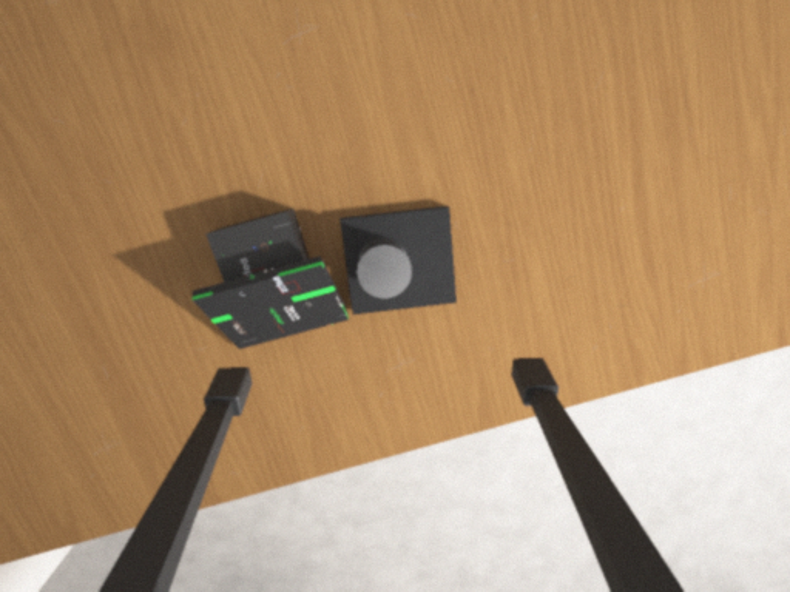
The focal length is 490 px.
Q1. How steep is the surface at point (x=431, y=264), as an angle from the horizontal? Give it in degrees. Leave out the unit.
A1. 0

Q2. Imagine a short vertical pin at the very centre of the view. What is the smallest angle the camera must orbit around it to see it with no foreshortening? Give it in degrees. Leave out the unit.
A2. 74

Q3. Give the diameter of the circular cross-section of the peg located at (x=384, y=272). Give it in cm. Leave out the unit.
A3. 3.9

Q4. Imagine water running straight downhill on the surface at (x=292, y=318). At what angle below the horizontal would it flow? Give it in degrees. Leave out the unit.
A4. 40

